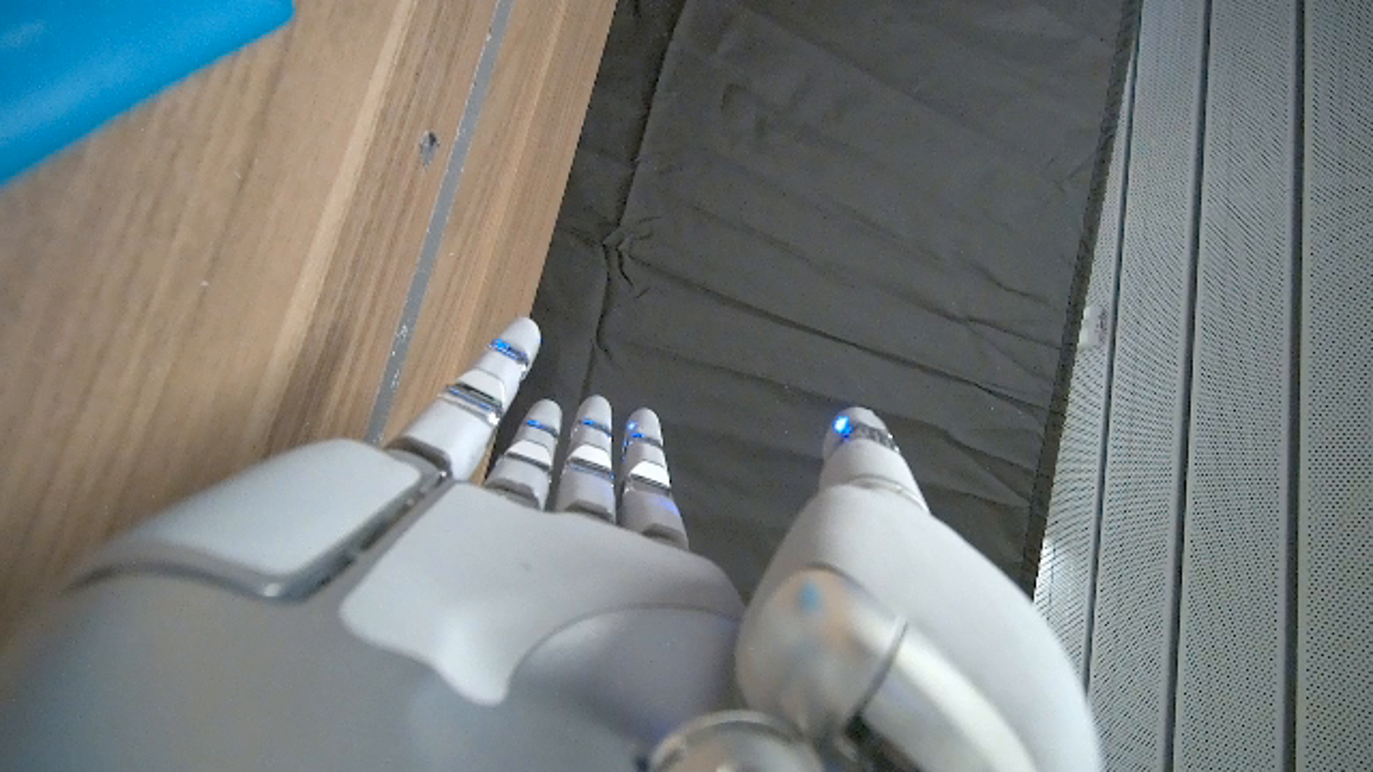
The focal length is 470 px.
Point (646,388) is 14 cm above the tabletop.
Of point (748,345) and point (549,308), point (549,308) is lower.
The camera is 12 cm above the tabletop.
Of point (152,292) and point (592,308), point (152,292) is lower.
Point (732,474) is 29 cm above the tabletop.
